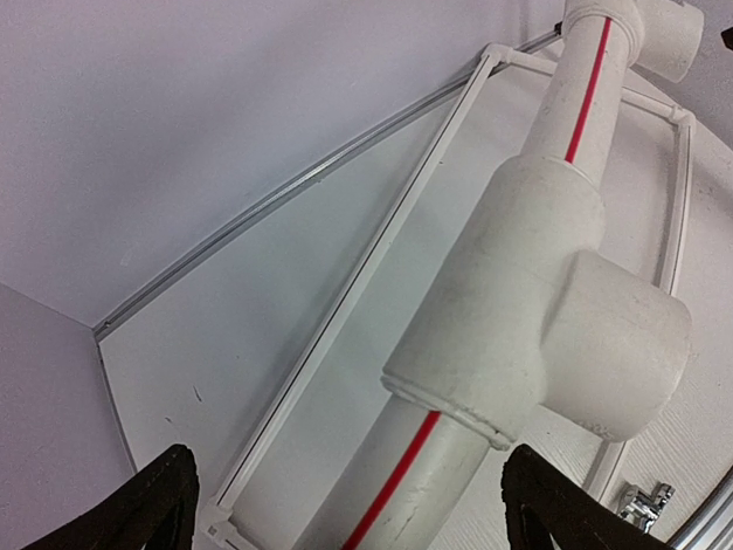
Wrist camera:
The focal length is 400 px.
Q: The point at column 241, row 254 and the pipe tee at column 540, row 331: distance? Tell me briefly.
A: I get 558 millimeters.
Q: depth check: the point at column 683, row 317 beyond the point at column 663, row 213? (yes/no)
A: No
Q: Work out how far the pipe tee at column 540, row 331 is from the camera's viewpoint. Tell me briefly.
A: 73 millimeters, roughly.
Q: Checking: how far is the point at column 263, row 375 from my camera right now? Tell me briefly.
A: It's 497 millimeters away.
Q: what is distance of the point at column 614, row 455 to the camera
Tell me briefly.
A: I'd estimate 363 millimeters.
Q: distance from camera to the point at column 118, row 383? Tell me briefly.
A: About 537 millimeters from the camera.
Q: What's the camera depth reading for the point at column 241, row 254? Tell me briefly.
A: 582 millimeters from the camera.
